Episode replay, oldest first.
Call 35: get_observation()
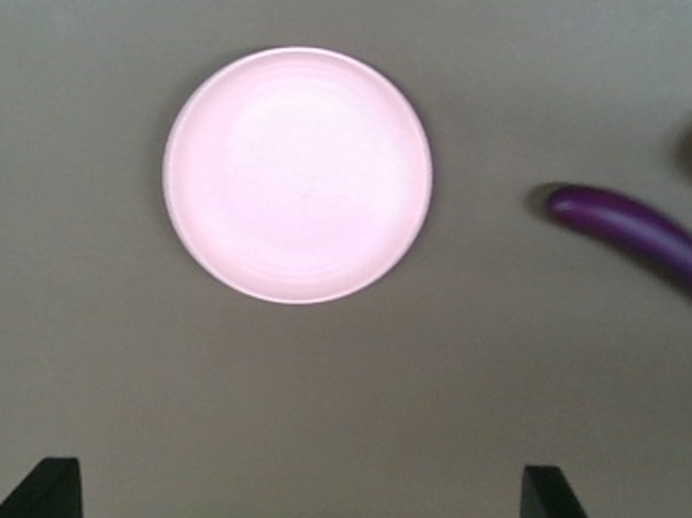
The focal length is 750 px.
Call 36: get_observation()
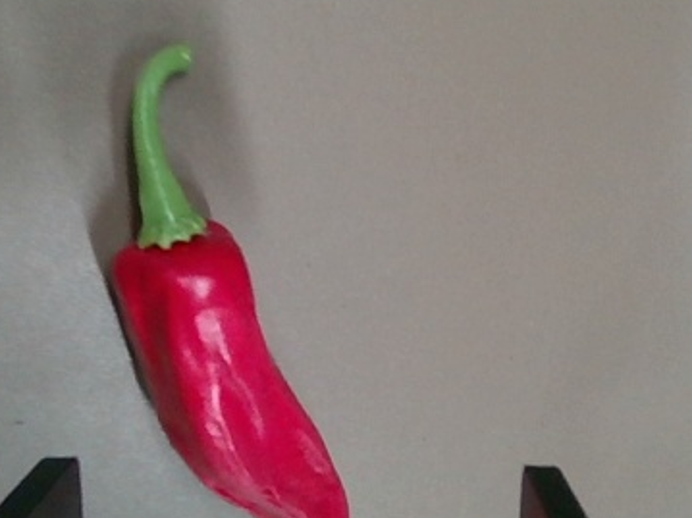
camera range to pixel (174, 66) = 19 cm
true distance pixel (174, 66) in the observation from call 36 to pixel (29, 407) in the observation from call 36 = 10 cm
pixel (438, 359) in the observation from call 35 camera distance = 65 cm
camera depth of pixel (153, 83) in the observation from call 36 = 19 cm
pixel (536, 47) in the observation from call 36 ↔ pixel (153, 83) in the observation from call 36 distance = 13 cm
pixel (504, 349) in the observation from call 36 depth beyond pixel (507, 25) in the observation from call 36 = 5 cm
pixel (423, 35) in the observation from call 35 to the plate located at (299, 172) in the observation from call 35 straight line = 14 cm
